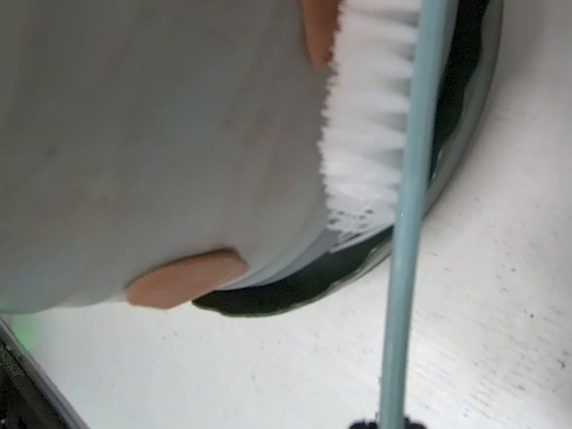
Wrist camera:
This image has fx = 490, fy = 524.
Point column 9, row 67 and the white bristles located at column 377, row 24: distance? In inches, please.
about 2.3 inches

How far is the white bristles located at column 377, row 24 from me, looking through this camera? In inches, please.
about 3.5 inches

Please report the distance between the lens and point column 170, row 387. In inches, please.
about 10.7 inches

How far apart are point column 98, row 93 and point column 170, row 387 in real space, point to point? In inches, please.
about 8.5 inches

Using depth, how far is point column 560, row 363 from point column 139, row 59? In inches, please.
about 5.4 inches

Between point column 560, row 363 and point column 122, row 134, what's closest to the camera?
point column 122, row 134

